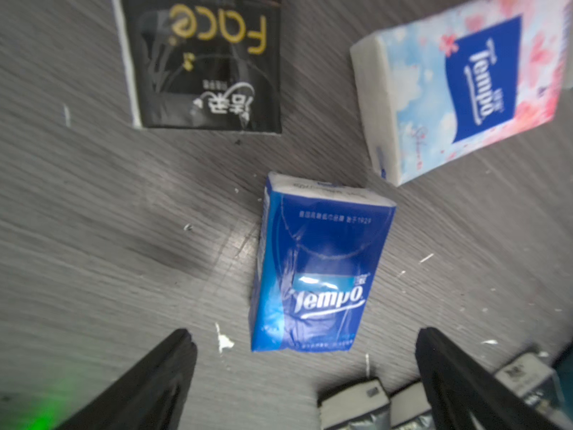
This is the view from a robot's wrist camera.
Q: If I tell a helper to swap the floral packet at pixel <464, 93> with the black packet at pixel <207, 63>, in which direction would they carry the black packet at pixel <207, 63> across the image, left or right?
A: right
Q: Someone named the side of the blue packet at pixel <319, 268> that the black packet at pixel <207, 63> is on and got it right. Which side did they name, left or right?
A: left
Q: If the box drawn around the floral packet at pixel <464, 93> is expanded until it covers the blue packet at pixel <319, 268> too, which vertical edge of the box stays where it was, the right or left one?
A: right
